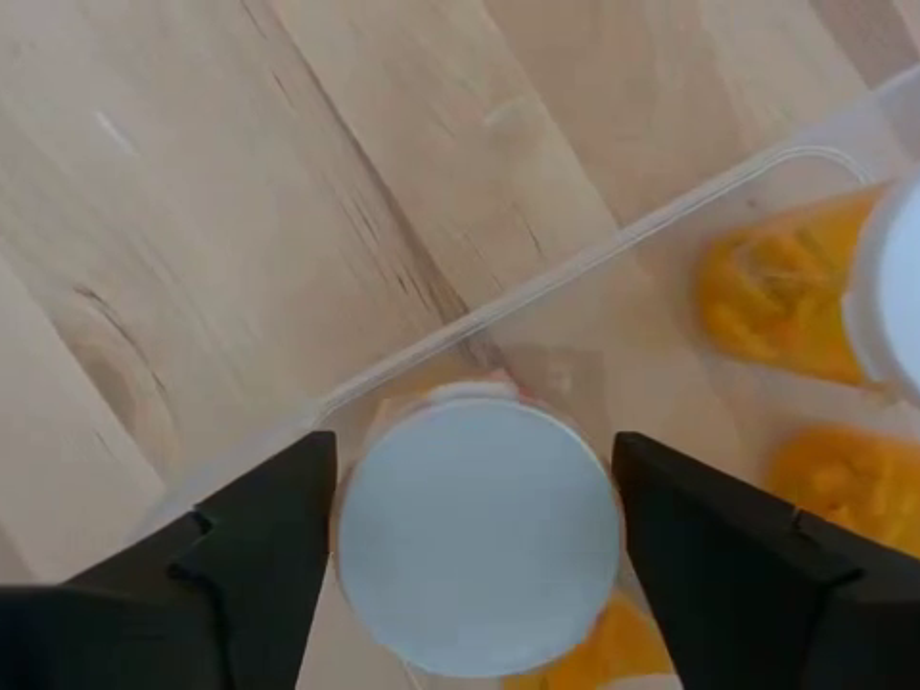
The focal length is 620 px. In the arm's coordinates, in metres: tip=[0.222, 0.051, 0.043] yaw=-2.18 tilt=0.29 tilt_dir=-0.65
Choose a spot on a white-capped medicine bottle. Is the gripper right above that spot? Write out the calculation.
White-capped medicine bottle: pixel (478, 531)
Where the gripper would land: (482, 453)
Offset right in the image: about -0.004 m
Offset up in the image: about -0.005 m
Image right, in the arm's axes = (cos(yaw), sin(yaw)) = (cos(-2.18), sin(-2.18)) = (-0.572, -0.820)
Image up, in the arm's axes = (-sin(yaw), cos(yaw)) = (0.820, -0.572)
Move = offset right * image right + offset up * image up = -0.004 * (-0.572, -0.820) + (-0.005) * (0.820, -0.572) = (-0.002, 0.006) m
Goal = tip + move = (0.222, 0.051) + (-0.002, 0.006) = (0.220, 0.057) m
Distance to move = sqrt((-0.002)^2 + 0.006^2) = 0.006 m
Lined up (within 0.02 m)? 0.006 < 0.02, so yes
